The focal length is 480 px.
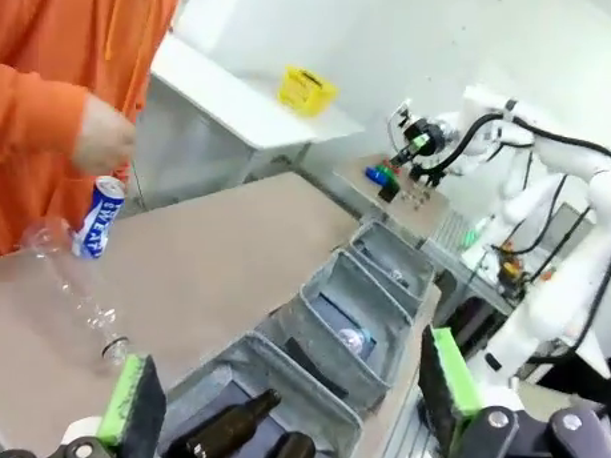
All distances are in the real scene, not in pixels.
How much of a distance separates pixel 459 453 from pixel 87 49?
26.95 inches

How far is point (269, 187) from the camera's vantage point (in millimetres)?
1309

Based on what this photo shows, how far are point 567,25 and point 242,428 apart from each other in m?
3.62

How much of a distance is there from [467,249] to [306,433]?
180.3 cm

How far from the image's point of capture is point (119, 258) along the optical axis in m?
0.74

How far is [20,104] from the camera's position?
44.1cm

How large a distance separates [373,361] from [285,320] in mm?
245

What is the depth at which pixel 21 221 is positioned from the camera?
2.211 ft

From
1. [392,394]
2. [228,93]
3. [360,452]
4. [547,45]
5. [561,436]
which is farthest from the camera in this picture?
[547,45]

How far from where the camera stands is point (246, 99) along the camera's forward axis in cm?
195.2

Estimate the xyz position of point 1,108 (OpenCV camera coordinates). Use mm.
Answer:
(-321, -130, 432)

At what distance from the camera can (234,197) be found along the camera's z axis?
3.762 feet

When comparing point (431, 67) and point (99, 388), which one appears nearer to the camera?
point (99, 388)

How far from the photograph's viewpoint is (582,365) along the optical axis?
6.546 feet

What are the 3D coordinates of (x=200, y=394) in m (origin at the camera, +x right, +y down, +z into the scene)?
(-0.137, 0.221, 0.604)

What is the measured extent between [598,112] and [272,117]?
2.61 metres

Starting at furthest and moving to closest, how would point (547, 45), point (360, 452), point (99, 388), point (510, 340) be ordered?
point (547, 45) → point (510, 340) → point (360, 452) → point (99, 388)

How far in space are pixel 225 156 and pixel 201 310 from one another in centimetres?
229.7

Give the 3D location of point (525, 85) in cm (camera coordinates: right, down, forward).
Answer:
(163.8, -104.3, 321.8)

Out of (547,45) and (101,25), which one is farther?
(547,45)

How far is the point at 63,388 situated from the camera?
50.1 cm

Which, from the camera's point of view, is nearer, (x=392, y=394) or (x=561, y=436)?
(x=561, y=436)

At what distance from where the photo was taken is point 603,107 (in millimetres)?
3032
